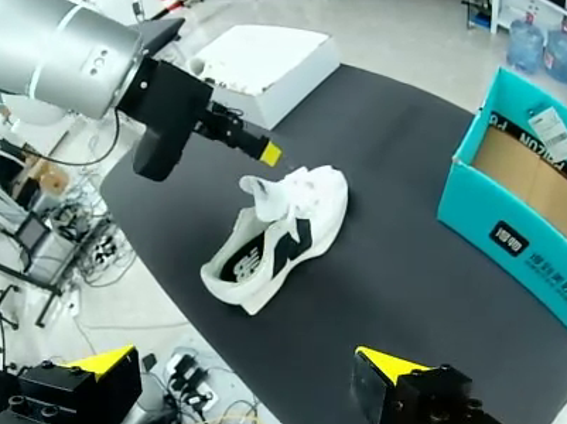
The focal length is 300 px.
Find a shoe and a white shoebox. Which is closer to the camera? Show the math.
Shoe: at (291, 225), depth ≈ 43.9 cm
White shoebox: at (263, 69), depth ≈ 60.1 cm
Compare the depths: 43.9 < 60.1
Closer: shoe
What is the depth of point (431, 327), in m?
0.374
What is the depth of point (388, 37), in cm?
176.3
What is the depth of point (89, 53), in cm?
17.9
